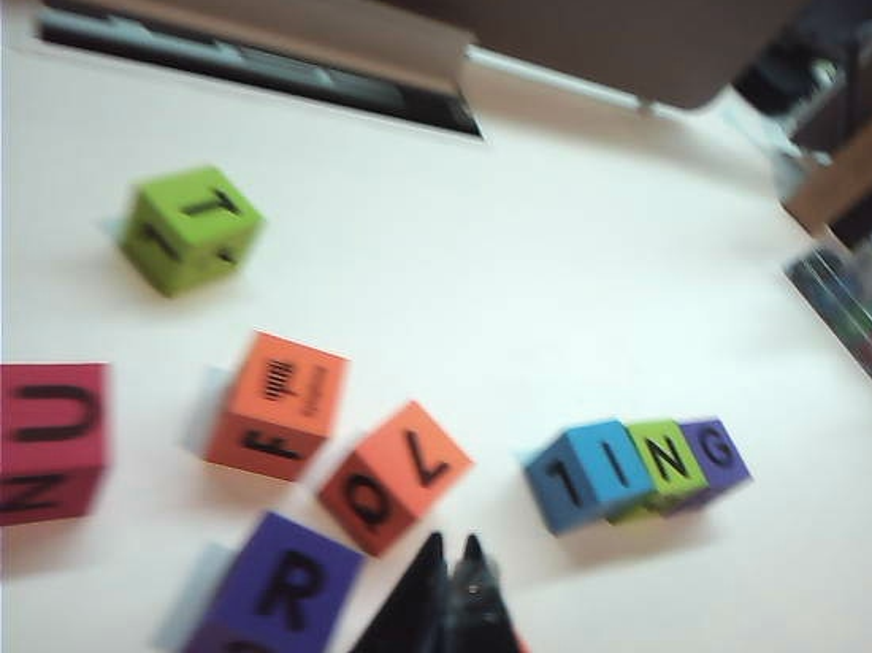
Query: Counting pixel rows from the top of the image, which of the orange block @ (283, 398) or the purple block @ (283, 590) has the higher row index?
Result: the purple block
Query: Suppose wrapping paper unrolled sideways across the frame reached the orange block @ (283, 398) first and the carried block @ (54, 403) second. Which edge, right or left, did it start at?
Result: right
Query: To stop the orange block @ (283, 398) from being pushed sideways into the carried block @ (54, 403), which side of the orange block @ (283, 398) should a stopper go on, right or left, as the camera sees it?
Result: left
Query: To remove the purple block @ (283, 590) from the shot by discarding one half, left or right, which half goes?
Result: left
